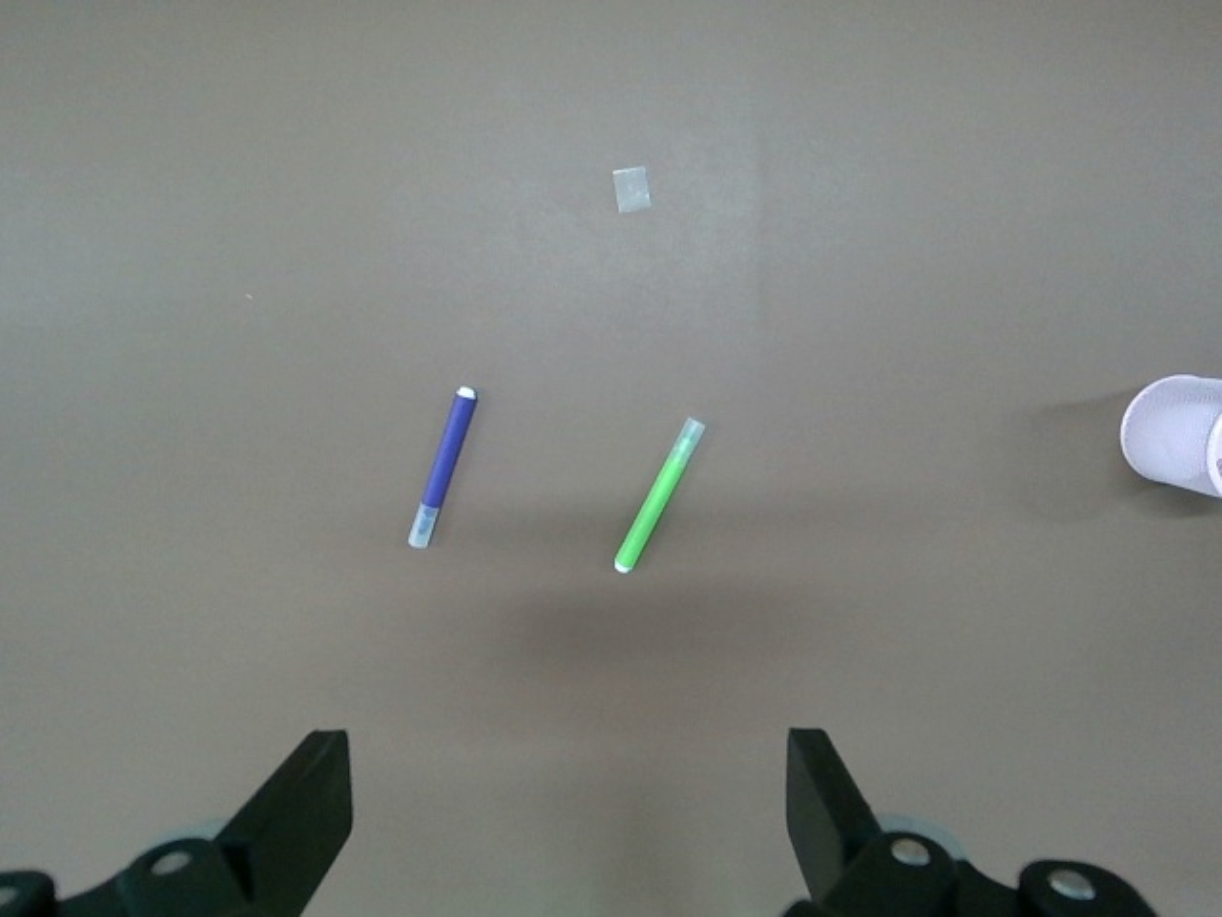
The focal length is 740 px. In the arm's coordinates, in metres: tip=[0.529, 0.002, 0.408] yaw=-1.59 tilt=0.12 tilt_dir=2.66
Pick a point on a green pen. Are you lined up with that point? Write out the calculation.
Green pen: at (659, 497)
Spot straight below the gripper: (631, 444)
Error right in the picture ≈ 0.021 m
Error up in the picture ≈ -0.040 m
Picture right, in the arm's axes = (cos(yaw), sin(yaw)) = (cos(-1.59), sin(-1.59)) = (-0.019, -1.000)
Picture up, in the arm's axes = (-sin(yaw), cos(yaw)) = (1.000, -0.019)
Move = error right × picture right + error up × picture up = 0.021 × (-0.019, -1.000) + (-0.040) × (1.000, -0.019) = (-0.040, -0.020) m
Target = tip + move = (0.529, 0.002) + (-0.040, -0.020) = (0.489, -0.018) m
Length of the move = √((-0.040)² + (-0.020)²) = 0.045 m
Lined up (within 0.02 m)? 0.045 ≥ 0.02, so no
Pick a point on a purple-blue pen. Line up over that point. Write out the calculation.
Purple-blue pen: at (442, 469)
Spot straight below the gripper: (631, 444)
Error right in the picture ≈ -0.148 m
Error up in the picture ≈ -0.016 m
Picture right, in the arm's axes = (cos(yaw), sin(yaw)) = (cos(-1.59), sin(-1.59)) = (-0.019, -1.000)
Picture up, in the arm's axes = (-sin(yaw), cos(yaw)) = (1.000, -0.019)
Move = error right × picture right + error up × picture up = -0.148 × (-0.019, -1.000) + (-0.016) × (1.000, -0.019) = (-0.013, 0.148) m
Target = tip + move = (0.529, 0.002) + (-0.013, 0.148) = (0.516, 0.150) m
Length of the move = √((-0.013)² + 0.148²) = 0.149 m
Lined up already (within 0.02 m)? 0.149 ≥ 0.02, so no
